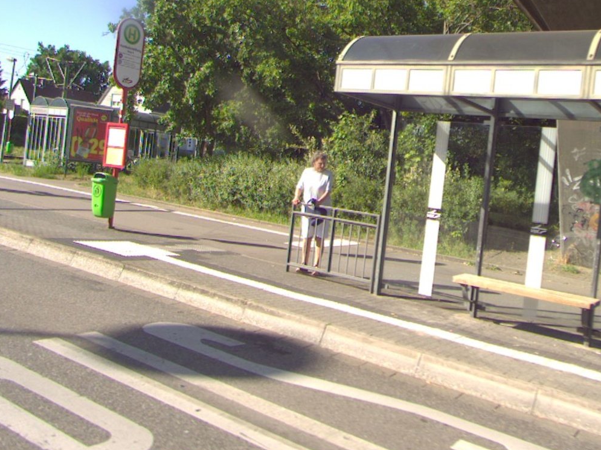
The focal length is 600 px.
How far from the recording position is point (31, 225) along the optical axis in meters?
10.2

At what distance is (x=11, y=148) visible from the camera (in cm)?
4289

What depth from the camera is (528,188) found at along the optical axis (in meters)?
15.0

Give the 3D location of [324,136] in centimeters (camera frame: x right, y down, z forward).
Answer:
(74, -252, 1755)

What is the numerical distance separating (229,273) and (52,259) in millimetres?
2319

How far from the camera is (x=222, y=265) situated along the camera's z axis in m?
8.36

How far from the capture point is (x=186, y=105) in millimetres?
18205

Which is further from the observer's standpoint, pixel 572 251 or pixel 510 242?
pixel 510 242

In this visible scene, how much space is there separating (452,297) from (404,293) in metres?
0.67

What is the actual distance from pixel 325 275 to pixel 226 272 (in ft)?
4.74

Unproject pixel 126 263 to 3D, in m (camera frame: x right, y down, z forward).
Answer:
(-2.05, 0.43, 7.57)

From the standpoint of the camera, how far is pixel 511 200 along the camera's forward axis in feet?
44.5

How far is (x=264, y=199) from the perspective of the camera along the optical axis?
15972 millimetres

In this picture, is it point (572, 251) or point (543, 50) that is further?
point (572, 251)

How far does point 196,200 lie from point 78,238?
8.39m

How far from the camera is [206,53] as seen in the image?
17.3 m

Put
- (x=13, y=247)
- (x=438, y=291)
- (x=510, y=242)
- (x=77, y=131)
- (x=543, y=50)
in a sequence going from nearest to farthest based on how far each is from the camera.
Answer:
(x=543, y=50), (x=438, y=291), (x=13, y=247), (x=510, y=242), (x=77, y=131)

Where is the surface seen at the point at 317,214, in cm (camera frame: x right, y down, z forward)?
(24, -14, 819)

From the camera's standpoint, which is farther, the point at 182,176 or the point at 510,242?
the point at 182,176

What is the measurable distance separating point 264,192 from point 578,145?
830cm

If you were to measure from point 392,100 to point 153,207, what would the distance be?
34.8 feet

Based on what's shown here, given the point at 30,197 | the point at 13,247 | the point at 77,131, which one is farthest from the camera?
the point at 77,131

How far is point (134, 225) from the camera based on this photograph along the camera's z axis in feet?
39.6
